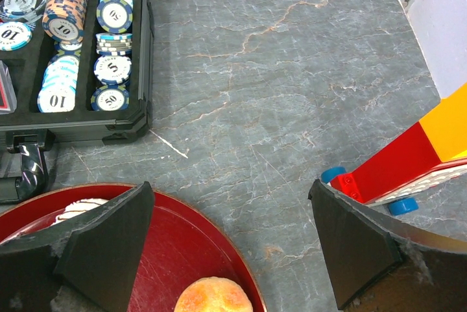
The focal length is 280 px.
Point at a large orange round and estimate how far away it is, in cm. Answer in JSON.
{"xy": [214, 296], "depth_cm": 22.6}
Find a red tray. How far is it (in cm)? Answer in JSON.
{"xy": [175, 260], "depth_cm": 26.5}
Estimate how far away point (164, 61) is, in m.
0.372
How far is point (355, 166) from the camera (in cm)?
33.1
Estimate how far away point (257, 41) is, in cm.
40.0
